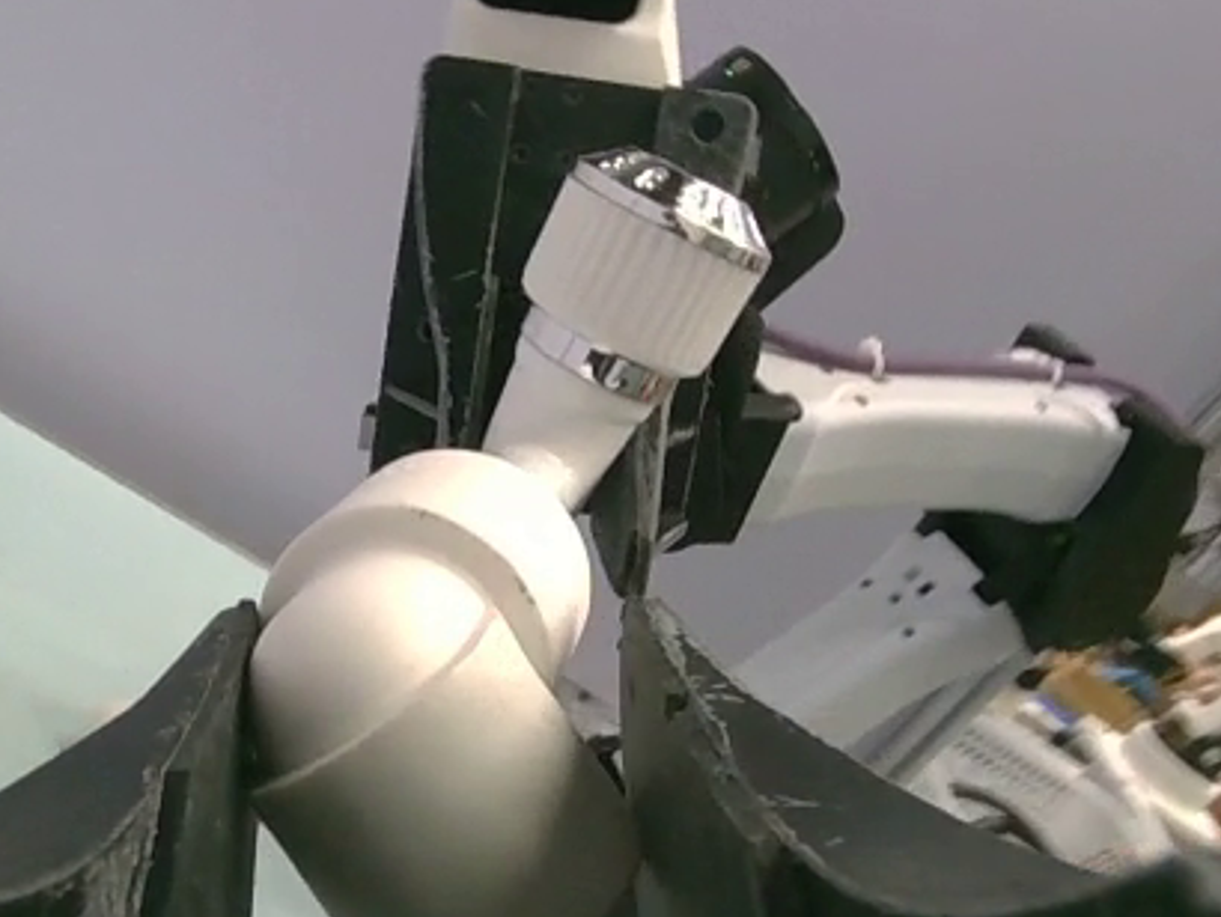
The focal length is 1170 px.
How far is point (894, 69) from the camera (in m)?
0.72
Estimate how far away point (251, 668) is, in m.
0.13
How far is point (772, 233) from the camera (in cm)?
35.1
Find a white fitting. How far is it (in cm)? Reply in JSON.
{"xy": [436, 799], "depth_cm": 11.7}
